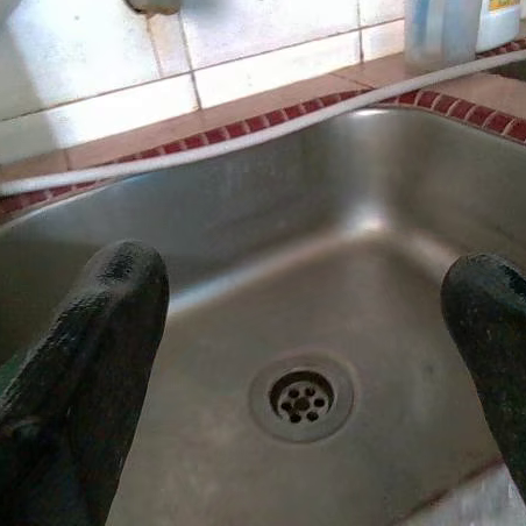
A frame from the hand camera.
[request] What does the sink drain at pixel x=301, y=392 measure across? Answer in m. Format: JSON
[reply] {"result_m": 0.08}
